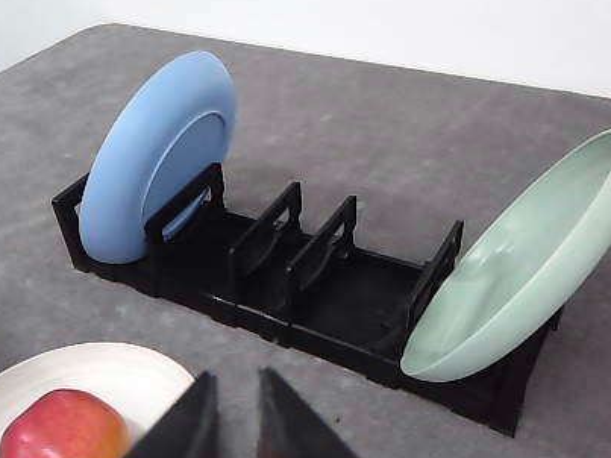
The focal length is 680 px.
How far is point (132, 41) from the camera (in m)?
1.096
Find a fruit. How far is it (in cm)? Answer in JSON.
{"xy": [65, 440], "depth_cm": 40.4}
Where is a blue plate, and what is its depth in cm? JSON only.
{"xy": [173, 129], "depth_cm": 51.8}
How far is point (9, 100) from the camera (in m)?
0.969
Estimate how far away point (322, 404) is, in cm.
48.6
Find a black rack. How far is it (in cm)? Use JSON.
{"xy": [346, 304], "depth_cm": 55.3}
